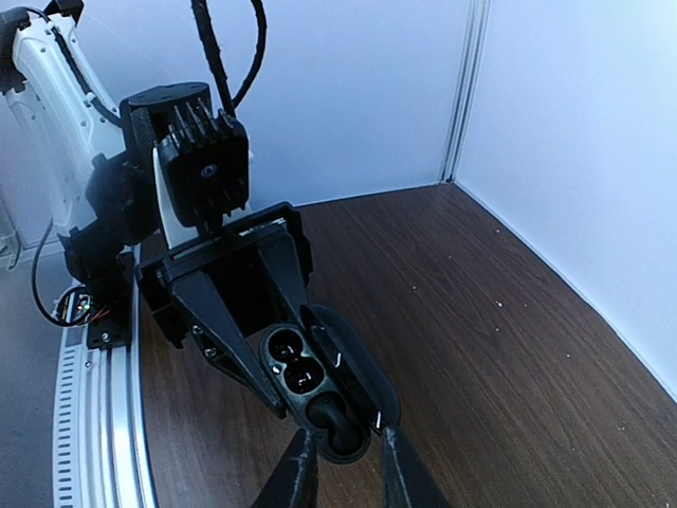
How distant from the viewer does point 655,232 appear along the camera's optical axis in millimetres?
422

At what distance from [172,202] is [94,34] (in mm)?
531

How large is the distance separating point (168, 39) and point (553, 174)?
732 mm

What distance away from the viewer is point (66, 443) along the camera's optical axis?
0.958 ft

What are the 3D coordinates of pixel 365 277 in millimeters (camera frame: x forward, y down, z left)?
(559, 41, -34)

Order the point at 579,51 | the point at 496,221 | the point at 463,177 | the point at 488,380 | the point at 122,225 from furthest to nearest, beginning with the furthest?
1. the point at 463,177
2. the point at 496,221
3. the point at 579,51
4. the point at 488,380
5. the point at 122,225

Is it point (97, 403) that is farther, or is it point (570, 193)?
point (570, 193)

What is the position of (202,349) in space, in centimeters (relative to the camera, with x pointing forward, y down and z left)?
(18.2, 5.4, 7.8)

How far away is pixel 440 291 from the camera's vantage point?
0.547 meters

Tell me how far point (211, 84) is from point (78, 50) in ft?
1.079

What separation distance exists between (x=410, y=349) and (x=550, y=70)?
56.9 centimetres

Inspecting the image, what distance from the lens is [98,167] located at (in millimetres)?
238

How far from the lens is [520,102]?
0.631m

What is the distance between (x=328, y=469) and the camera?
32.7 centimetres

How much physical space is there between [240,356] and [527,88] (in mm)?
722

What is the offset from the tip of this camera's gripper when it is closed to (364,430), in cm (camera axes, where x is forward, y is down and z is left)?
(4.1, 1.8, -0.7)

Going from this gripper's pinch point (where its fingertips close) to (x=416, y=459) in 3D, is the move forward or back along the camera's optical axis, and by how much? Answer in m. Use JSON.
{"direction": "back", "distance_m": 0.020}

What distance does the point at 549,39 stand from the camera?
0.521 m

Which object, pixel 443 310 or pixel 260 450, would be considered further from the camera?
pixel 443 310

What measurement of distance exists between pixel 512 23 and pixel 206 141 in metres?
0.750

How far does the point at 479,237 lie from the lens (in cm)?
66.8

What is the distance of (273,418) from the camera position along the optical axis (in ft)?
1.211

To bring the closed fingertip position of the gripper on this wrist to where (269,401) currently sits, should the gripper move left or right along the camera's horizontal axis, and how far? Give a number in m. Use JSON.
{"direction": "left", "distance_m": 0.033}

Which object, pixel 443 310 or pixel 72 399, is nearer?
pixel 72 399

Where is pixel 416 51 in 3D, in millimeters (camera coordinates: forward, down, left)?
(665, -422, -153)

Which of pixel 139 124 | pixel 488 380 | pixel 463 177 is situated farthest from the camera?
pixel 463 177

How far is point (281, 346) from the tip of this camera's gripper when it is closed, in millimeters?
67
